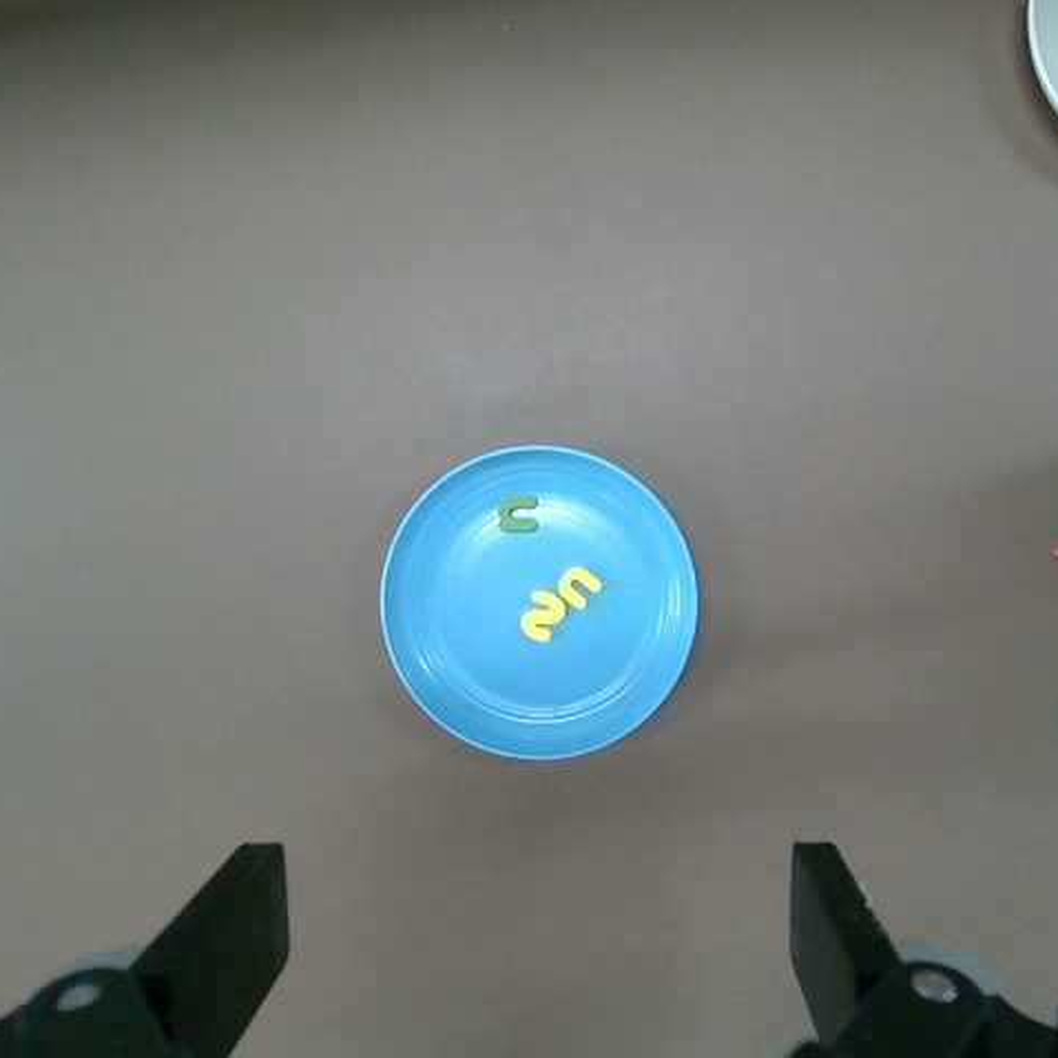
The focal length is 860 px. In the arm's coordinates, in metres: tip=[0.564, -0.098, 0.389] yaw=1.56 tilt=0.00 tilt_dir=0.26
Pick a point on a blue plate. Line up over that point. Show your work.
Blue plate: pixel (527, 698)
Going straight down, the gripper lands at: (579, 578)
Gap right in the picture ≈ -0.036 m
Gap up in the picture ≈ -0.077 m
Picture right, in the arm's axes = (cos(yaw), sin(yaw)) = (cos(1.56), sin(1.56)) = (0.011, 1.000)
Picture up, in the arm's axes = (-sin(yaw), cos(yaw)) = (-1.000, 0.011)
Move = gap right · picture right + gap up · picture up = -0.036 · (0.011, 1.000) + (-0.077) · (-1.000, 0.011) = (0.077, -0.037) m
Goal = tip + move = (0.564, -0.098) + (0.077, -0.037) = (0.641, -0.135) m
Length of the move = √(0.077² + (-0.037)²) = 0.085 m
Lined up already (within 0.02 m)? 0.085 ≥ 0.02, so no
